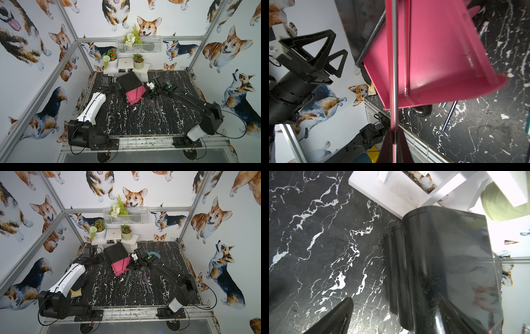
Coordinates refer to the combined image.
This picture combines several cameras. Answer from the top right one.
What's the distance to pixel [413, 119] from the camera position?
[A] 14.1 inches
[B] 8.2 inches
[A]
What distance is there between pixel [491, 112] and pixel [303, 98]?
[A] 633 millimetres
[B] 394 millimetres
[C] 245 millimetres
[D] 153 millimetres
[B]
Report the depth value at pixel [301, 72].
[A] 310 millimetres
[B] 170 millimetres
[B]
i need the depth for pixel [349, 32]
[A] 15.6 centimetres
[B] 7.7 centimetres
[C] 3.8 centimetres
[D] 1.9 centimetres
[A]
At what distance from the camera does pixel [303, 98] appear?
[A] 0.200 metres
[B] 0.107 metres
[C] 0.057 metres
[A]
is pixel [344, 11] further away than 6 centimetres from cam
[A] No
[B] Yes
[B]
